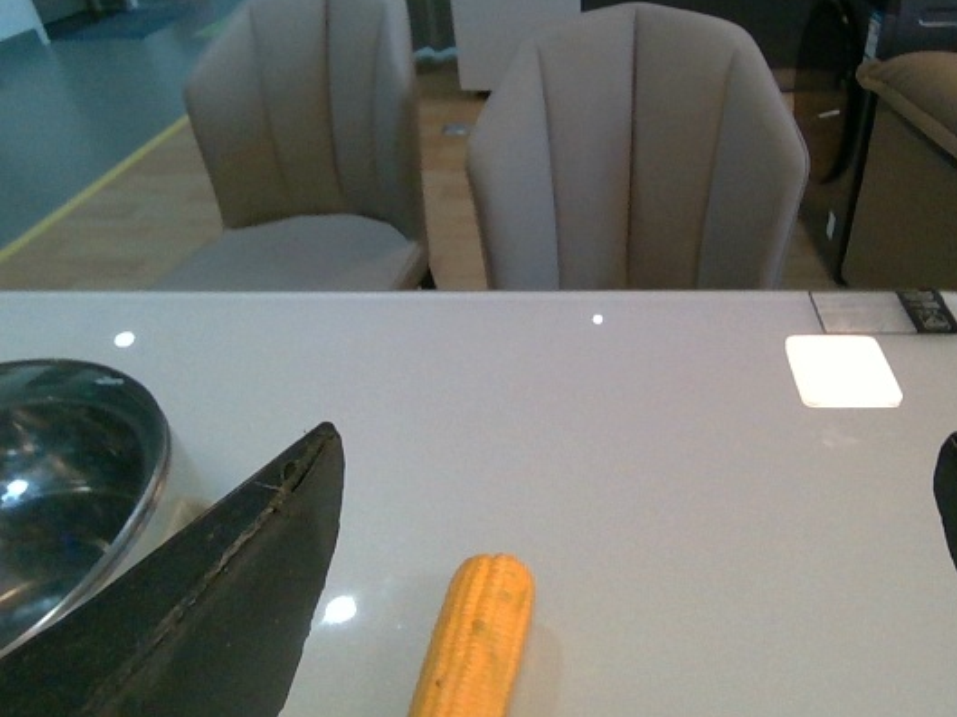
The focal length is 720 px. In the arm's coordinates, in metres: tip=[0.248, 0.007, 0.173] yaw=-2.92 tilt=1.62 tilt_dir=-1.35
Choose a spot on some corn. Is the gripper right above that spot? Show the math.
Corn: pixel (474, 634)
Going straight down, the gripper lands: below the picture
Error right in the picture ~ -0.071 m
Error up in the picture ~ 0.177 m
Picture right, in the arm's axes = (cos(yaw), sin(yaw)) = (cos(-2.92), sin(-2.92)) = (-0.976, -0.220)
Picture up, in the arm's axes = (-sin(yaw), cos(yaw)) = (0.220, -0.976)
Move = error right * picture right + error up * picture up = -0.071 * (-0.976, -0.220) + 0.177 * (0.220, -0.976) = (0.108, -0.157) m
Target = tip + move = (0.248, 0.007) + (0.108, -0.157) = (0.356, -0.150) m
Length of the move = sqrt(0.108**2 + (-0.157)**2) = 0.191 m
Lined up (within 0.02 m)? 0.191 >= 0.02, so no
